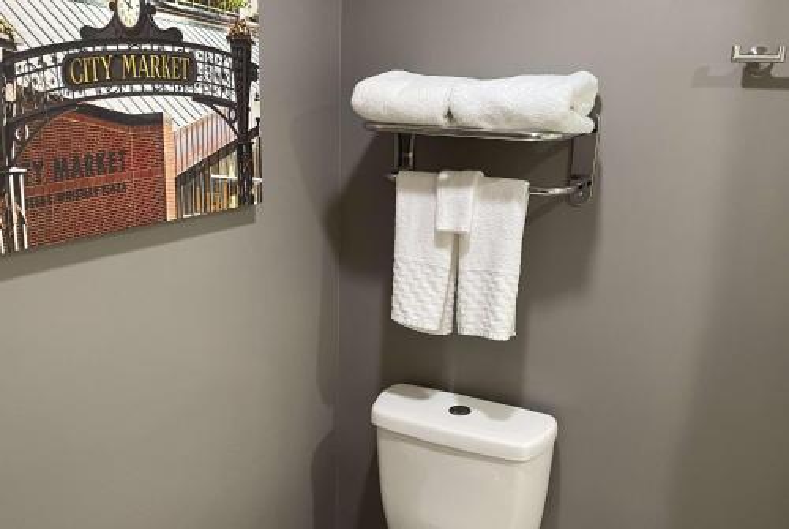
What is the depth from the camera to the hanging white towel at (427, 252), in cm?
147.9
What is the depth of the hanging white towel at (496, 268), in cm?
141.8
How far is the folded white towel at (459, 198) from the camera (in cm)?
141.4
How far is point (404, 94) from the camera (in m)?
1.353
